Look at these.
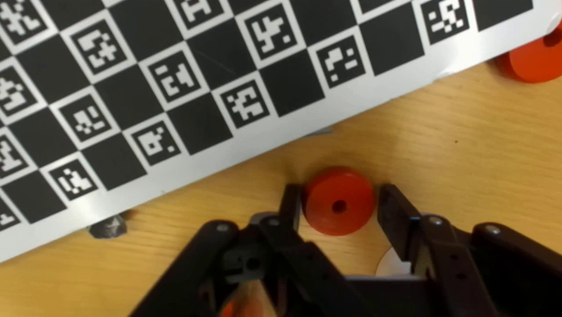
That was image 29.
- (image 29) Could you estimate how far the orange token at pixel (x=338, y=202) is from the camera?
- About 6.4 inches.
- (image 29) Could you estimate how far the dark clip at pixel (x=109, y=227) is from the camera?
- About 6.3 inches.
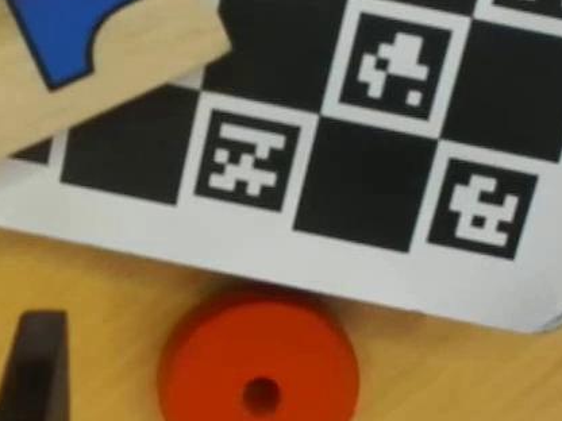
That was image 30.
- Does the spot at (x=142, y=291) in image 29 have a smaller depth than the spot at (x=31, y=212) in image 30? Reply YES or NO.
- NO.
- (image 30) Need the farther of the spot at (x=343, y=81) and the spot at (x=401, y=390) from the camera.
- The spot at (x=401, y=390).
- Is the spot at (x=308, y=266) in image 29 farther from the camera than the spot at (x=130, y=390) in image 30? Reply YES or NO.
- NO.
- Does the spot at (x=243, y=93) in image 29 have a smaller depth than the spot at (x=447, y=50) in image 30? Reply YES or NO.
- YES.
